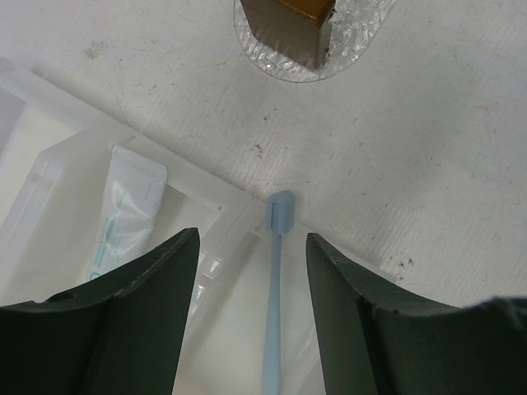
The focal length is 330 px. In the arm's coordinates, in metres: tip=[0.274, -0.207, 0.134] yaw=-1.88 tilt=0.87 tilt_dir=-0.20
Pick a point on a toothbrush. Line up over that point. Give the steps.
Toothbrush: pixel (281, 202)
Where the gripper would land: (269, 225)
Gap right in the image ≈ 0.009 m
Gap up in the image ≈ 0.015 m
Image right, in the arm's axes = (cos(yaw), sin(yaw)) = (cos(-1.88), sin(-1.88)) = (-0.304, -0.953)
Image up, in the arm's axes = (-sin(yaw), cos(yaw)) = (0.953, -0.304)
Move = gap right · image right + gap up · image up = 0.009 · (-0.304, -0.953) + 0.015 · (0.953, -0.304) = (0.012, -0.013) m
New position = tip + move = (0.274, -0.207) + (0.012, -0.013) = (0.286, -0.220) m
Length of the move = √(0.012² + (-0.013)²) = 0.018 m
Already lined up (within 0.02 m)? 0.018 < 0.02, so yes
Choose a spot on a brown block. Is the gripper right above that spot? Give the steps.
Brown block: pixel (291, 26)
Where the gripper would land: (269, 225)
Gap right in the image ≈ 0.015 m
Gap up in the image ≈ 0.123 m
Image right, in the arm's axes = (cos(yaw), sin(yaw)) = (cos(-1.88), sin(-1.88)) = (-0.304, -0.953)
Image up, in the arm's axes = (-sin(yaw), cos(yaw)) = (0.953, -0.304)
Move = gap right · image right + gap up · image up = 0.015 · (-0.304, -0.953) + 0.123 · (0.953, -0.304) = (0.113, -0.052) m
New position = tip + move = (0.274, -0.207) + (0.113, -0.052) = (0.387, -0.259) m
Length of the move = √(0.113² + (-0.052)²) = 0.124 m
Lined up (within 0.02 m)? 0.124 ≥ 0.02, so no
